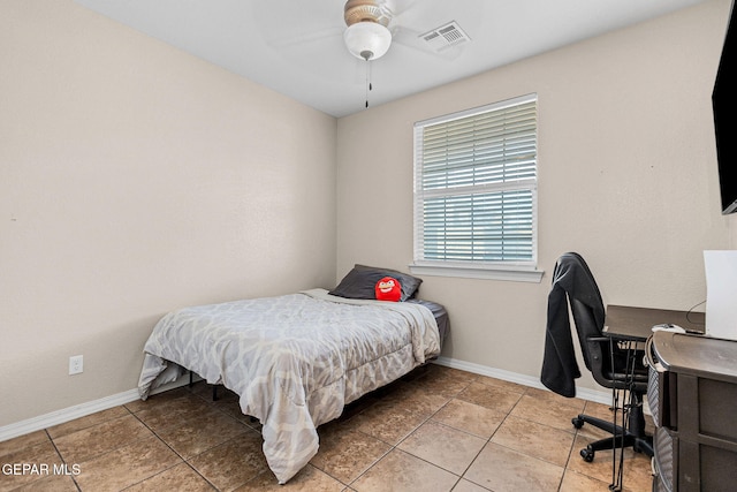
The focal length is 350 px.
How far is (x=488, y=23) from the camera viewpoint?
230cm

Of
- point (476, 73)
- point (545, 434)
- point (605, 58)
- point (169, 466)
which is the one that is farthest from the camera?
point (476, 73)

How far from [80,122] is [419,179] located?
8.65 feet

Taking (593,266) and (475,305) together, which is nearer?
(593,266)

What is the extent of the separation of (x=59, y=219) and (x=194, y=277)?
2.99 ft

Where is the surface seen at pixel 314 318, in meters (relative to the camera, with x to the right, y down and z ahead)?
(-0.37, 0.50, 2.39)

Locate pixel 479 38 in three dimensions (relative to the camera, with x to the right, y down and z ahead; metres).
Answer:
(0.79, -1.48, 2.46)

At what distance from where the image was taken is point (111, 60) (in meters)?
2.34

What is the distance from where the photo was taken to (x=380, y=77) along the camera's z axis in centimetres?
304

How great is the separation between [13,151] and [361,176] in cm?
269

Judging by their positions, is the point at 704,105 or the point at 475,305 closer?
the point at 704,105

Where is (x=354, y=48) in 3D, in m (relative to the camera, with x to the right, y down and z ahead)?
(-0.09, -1.23, 2.15)

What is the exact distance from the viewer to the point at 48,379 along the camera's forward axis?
209 cm

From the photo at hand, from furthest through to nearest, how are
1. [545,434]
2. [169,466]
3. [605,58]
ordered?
[605,58], [545,434], [169,466]

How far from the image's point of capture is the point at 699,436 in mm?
739

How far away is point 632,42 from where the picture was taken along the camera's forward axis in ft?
7.57

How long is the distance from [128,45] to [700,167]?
381 cm

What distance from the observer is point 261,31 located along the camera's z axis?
2.42 m

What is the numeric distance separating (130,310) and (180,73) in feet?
6.00

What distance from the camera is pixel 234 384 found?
1822 millimetres

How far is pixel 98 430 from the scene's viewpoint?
2.04 m

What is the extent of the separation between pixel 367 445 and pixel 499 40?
111 inches

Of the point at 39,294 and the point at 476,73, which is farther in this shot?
the point at 476,73
